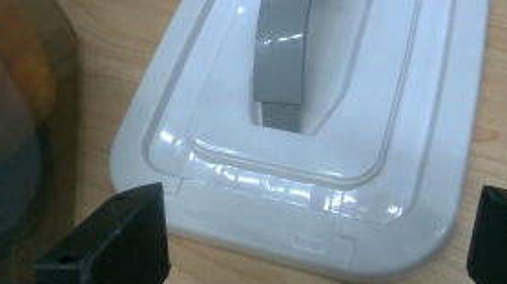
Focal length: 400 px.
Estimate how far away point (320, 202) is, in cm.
17.8
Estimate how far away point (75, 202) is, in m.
0.204
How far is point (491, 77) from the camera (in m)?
0.203
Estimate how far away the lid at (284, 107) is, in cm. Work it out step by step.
Real size ≈ 16.9 cm
Endpoints: (138, 87), (469, 133)
Apparent size = √((469 - 138)² + (133 - 87)²) = 334 px
Depth = focal length × real size / apparent size = 400 × 16.9 / 334 = 20.2 cm
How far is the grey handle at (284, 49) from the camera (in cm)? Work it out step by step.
Real size ≈ 2.2 cm
Endpoints: (256, 46), (303, 51)
Apparent size = √((303 - 256)² + (51 - 46)²) = 47 px
Depth = focal length × real size / apparent size = 400 × 2.2 / 47 = 18.7 cm
